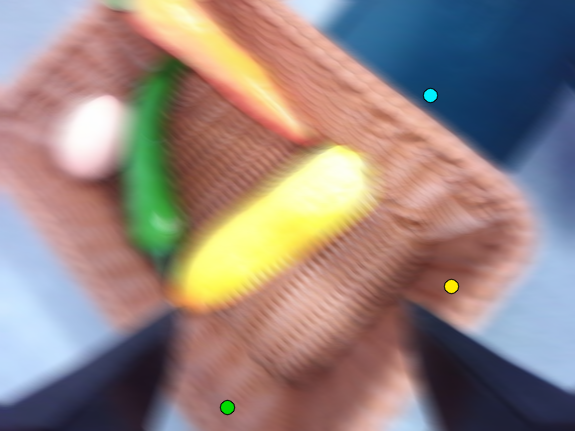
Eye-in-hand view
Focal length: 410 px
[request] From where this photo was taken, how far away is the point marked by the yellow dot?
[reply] 21.2 centimetres
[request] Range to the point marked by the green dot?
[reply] 21.1 centimetres
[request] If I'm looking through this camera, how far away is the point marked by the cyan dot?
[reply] 28.6 centimetres
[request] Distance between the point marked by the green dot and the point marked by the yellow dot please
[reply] 13.1 centimetres
